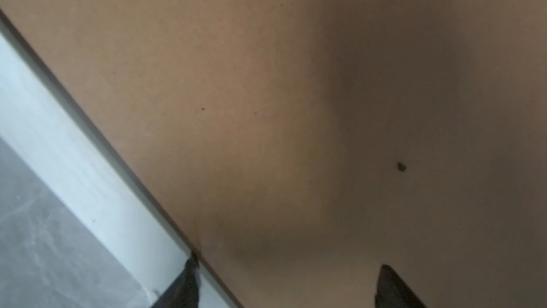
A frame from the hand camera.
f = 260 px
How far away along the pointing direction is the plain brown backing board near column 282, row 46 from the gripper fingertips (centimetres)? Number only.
3.7

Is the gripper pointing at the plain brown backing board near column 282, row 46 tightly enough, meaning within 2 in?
nope

